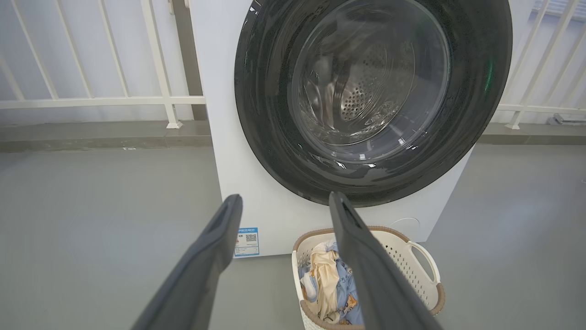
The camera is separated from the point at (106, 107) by 121.0 cm.
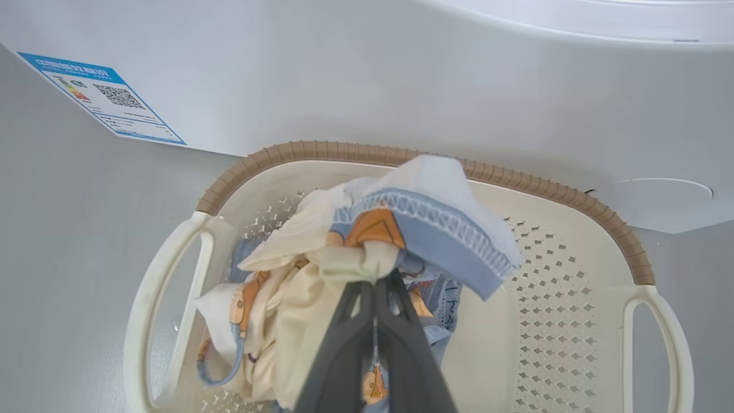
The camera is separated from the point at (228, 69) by 19.6 cm.
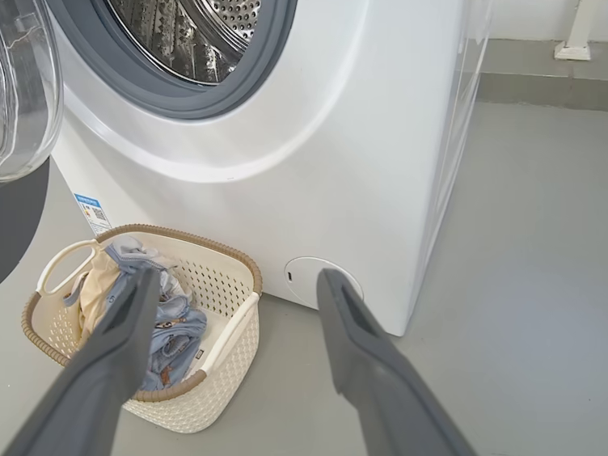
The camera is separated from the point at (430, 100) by 32.7 cm.
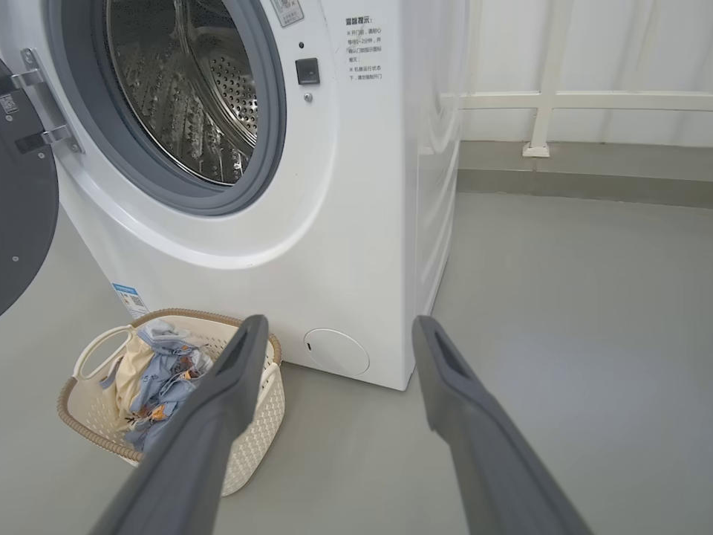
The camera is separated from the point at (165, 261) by 56.0 cm.
